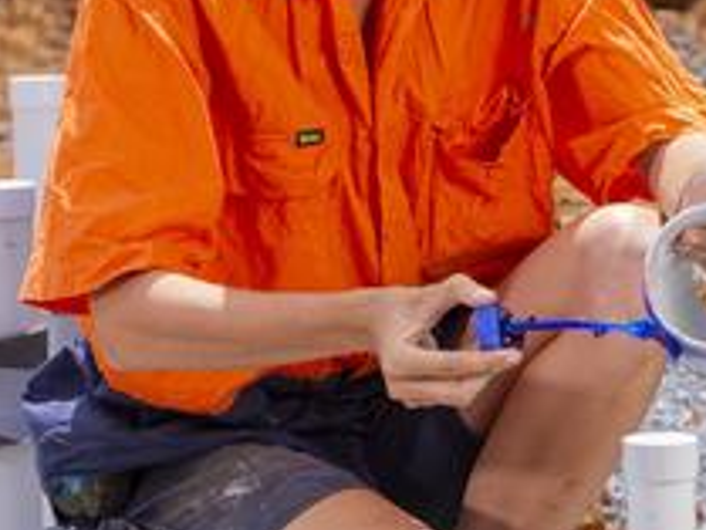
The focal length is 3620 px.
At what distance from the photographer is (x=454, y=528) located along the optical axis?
13.7 feet

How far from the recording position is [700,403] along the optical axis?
22.0ft

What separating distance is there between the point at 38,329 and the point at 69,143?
791 mm

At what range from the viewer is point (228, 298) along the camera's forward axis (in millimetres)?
3760

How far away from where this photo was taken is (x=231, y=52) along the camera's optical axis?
3.97 metres

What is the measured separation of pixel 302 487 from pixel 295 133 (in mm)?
392

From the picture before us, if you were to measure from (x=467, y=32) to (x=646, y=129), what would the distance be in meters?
0.23

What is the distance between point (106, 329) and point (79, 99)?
25 cm

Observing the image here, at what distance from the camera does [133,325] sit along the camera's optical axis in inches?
150

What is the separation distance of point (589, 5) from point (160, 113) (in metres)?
0.58

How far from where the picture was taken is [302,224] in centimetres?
402

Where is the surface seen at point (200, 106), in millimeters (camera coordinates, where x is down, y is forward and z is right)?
(-169, 3855, -162)

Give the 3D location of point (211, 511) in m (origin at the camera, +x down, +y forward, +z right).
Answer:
(0.27, 3.94, -0.15)

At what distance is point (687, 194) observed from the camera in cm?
394

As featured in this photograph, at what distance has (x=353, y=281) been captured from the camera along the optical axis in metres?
4.05

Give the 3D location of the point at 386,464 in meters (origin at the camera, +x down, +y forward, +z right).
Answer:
(0.23, 4.17, 0.04)

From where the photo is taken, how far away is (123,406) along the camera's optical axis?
13.4ft

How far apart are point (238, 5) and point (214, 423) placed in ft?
1.54
